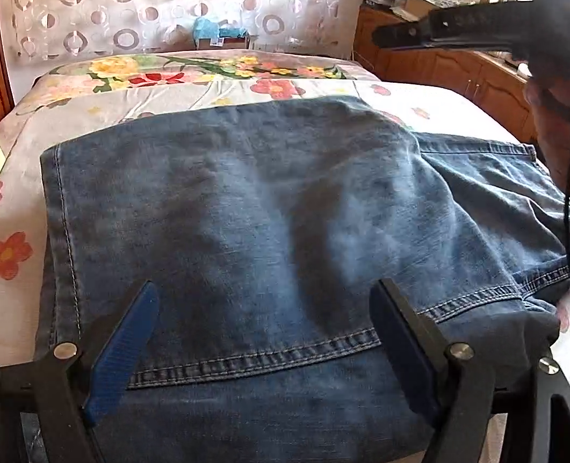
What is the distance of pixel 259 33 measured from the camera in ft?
5.791

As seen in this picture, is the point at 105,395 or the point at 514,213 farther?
the point at 514,213

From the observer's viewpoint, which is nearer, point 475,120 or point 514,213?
point 514,213

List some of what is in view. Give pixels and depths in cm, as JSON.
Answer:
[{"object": "flowered bed sheet", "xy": [14, 183], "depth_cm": 20.9}, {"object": "wooden cabinet", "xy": [460, 81], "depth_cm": 133.5}]

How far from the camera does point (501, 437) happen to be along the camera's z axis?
0.125 m

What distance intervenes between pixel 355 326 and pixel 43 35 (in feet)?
7.000

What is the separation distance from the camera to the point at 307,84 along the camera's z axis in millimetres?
413

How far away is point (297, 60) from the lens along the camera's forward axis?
4.308ft

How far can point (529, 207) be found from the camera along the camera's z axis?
25.5 centimetres

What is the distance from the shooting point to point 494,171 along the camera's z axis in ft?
1.042

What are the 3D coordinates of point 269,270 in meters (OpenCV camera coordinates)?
(-0.007, 0.020, 0.167)

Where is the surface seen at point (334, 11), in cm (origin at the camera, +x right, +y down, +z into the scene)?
(34.6, -139.6, 178.5)

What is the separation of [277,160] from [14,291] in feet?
0.640

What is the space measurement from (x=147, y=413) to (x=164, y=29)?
2006 millimetres

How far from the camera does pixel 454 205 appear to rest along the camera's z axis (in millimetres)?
219

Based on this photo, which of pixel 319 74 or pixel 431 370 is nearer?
pixel 431 370

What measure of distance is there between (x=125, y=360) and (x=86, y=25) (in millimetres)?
2037

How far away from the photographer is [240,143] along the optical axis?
22.3cm
